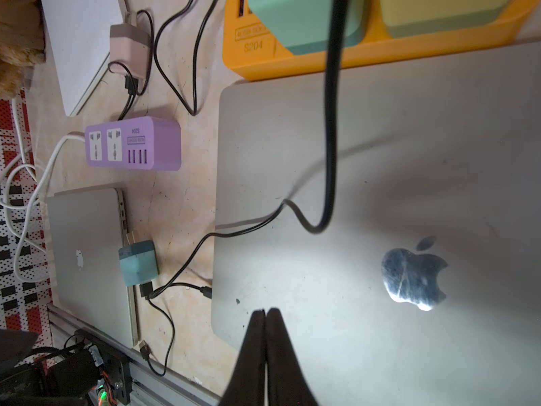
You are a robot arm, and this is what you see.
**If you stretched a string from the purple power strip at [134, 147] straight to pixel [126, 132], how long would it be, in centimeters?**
2.1

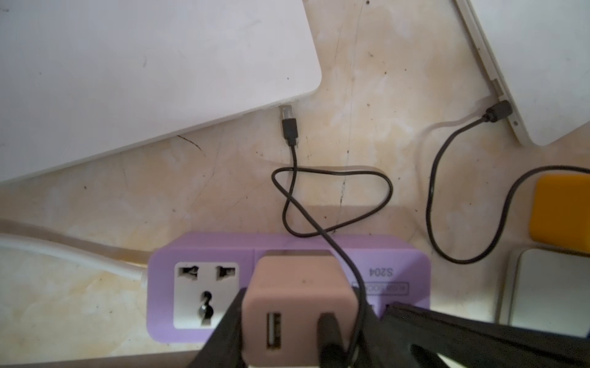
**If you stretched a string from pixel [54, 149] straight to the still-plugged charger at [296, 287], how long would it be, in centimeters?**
15.6

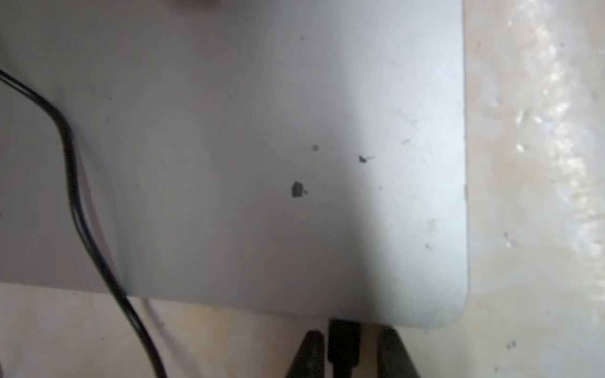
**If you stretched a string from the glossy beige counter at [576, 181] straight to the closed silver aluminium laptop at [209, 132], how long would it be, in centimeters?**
10.3

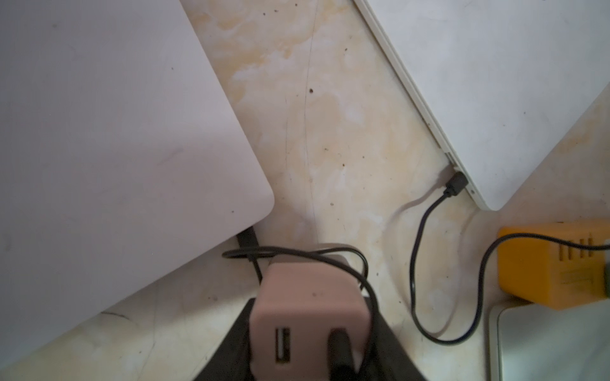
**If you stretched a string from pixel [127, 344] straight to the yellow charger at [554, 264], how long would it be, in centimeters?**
25.7

